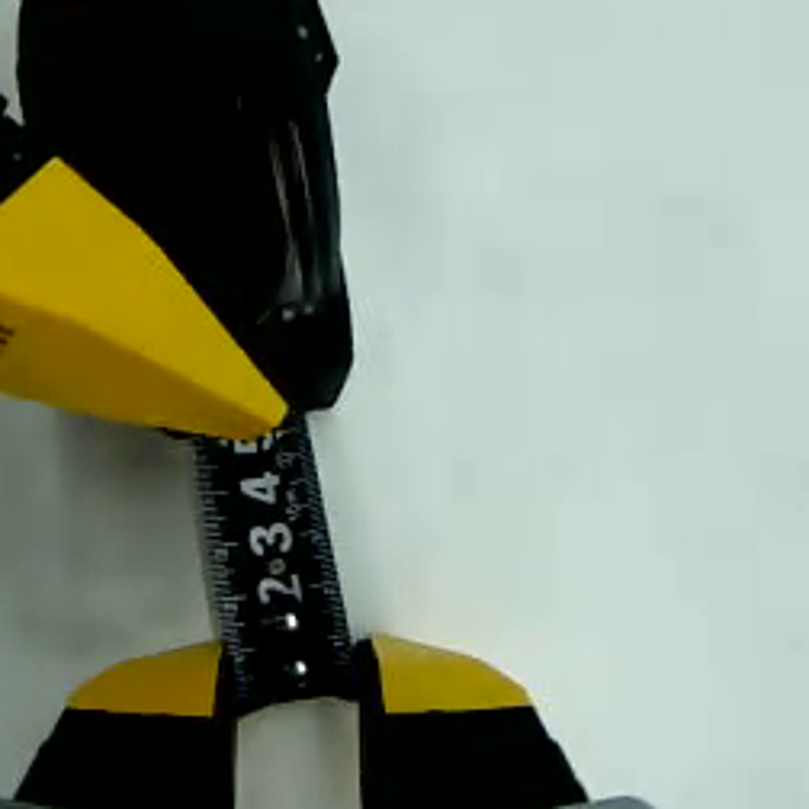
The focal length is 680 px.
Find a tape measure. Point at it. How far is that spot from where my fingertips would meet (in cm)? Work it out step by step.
Where the fingertips would meet: pixel (324, 631), depth ≈ 12.5 cm
Tape measure: pixel (271, 569), depth ≈ 11.3 cm
Forward = object depth - fingertip depth = 11.3 - 12.5 = -1.2 cm
Right of the fingertips ≈ -1.0 cm
Down from the fingertips ≈ -1.9 cm
Total distance = √(forward² + right² + down²) = √((-1.2)² + (-1.0)² + (-1.9)²) = 2.5 cm
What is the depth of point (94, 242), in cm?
7.8
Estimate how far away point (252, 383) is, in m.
0.091
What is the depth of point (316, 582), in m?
0.113
